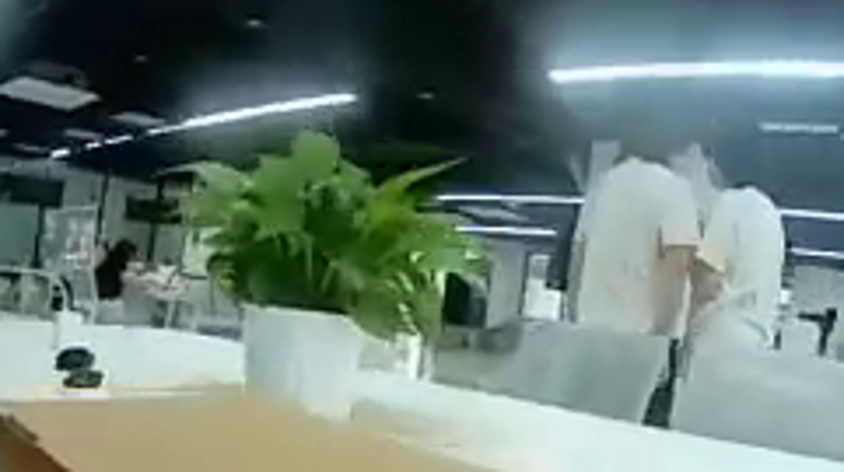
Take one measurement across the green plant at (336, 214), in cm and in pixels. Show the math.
True size ≈ 17.3 cm
Endpoints: (315, 308), (349, 162)
Size in the image = sqrt((349 - 315)^2 + (308 - 162)^2) = 150 px
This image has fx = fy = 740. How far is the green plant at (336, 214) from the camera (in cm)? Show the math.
Distance = focal length * true size / size in the image = 740 * 17.3 / 150 = 85.3 cm
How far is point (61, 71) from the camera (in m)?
4.22
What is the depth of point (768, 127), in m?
4.46
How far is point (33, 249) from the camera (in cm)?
458.0
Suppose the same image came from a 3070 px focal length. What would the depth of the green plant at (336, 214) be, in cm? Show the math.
Distance = focal length * true size / size in the image = 3070 * 17.3 / 150 = 354.1 cm
